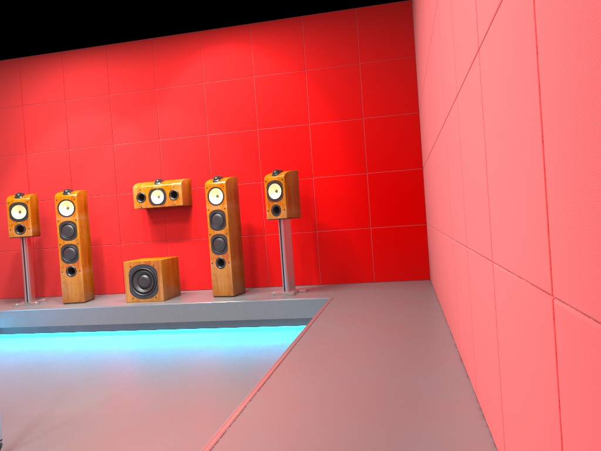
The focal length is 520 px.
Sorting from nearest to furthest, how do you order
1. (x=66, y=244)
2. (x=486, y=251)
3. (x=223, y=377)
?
(x=486, y=251) → (x=223, y=377) → (x=66, y=244)

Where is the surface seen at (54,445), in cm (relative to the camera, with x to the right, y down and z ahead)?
(-104, 93, 220)

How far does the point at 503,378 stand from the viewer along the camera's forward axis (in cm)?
118

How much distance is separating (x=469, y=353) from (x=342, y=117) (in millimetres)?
3273

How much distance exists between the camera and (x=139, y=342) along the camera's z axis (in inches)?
161

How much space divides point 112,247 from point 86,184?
0.70 m

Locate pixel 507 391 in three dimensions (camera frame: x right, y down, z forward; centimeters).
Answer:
(45, 36, 113)

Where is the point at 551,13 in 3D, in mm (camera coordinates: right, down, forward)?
(313, -264, 649)

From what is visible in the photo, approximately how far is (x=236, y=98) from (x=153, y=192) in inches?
46.8

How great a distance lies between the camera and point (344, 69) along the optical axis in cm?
476

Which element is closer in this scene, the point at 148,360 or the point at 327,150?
the point at 148,360

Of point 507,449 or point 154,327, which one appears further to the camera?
point 154,327

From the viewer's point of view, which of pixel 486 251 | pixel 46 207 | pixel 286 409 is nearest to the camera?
pixel 486 251

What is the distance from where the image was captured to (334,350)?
2.46 m

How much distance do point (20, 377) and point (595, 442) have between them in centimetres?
351

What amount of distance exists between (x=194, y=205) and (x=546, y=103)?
4586 millimetres

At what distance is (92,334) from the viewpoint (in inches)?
179

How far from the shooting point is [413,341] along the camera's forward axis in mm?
2527

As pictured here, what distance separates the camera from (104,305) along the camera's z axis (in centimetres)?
449

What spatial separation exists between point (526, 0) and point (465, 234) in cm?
107

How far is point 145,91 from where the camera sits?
5.14m

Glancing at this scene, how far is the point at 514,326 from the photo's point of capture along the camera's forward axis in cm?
102

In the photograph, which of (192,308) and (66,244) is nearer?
(192,308)
